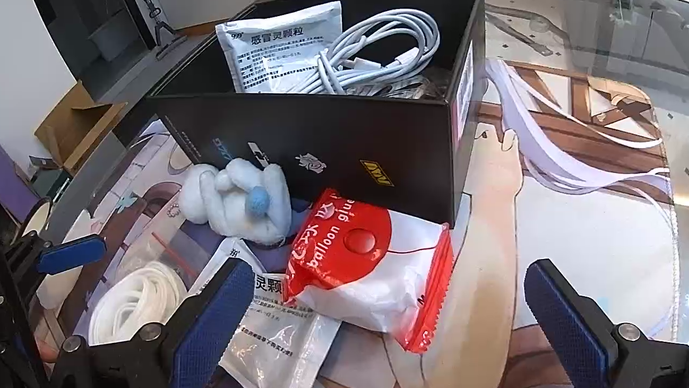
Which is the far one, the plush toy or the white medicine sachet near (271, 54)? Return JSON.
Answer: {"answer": "white medicine sachet"}
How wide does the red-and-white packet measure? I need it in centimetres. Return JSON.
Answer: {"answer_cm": 5.9}
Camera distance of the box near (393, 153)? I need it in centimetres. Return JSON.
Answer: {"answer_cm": 12.3}
